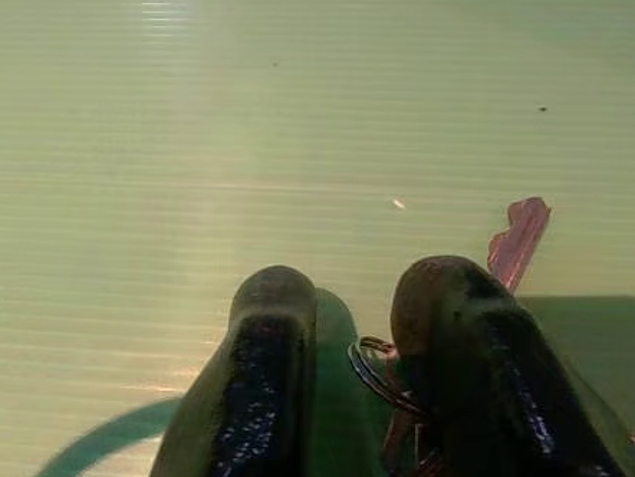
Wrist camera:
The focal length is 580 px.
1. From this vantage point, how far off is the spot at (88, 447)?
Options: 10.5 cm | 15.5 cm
10.5 cm
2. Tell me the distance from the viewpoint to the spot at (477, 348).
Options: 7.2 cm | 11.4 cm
7.2 cm
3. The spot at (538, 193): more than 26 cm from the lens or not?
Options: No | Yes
No
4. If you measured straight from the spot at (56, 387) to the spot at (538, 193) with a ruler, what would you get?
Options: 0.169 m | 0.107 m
0.107 m
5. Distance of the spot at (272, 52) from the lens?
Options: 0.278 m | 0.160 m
0.160 m
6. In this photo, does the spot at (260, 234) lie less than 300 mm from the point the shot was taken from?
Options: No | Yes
Yes
